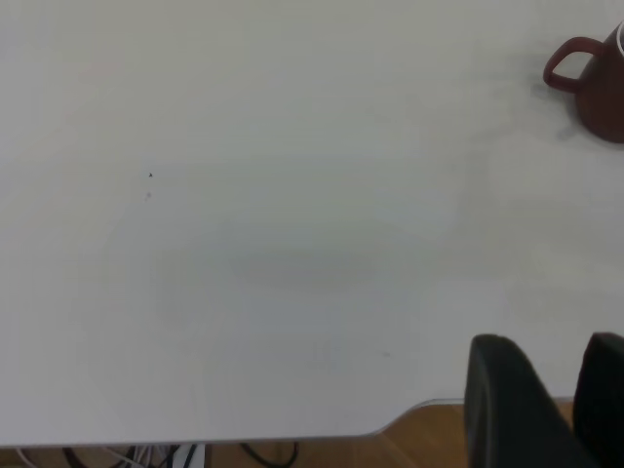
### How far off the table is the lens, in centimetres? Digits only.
47.5

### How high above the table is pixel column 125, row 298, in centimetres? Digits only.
0.0

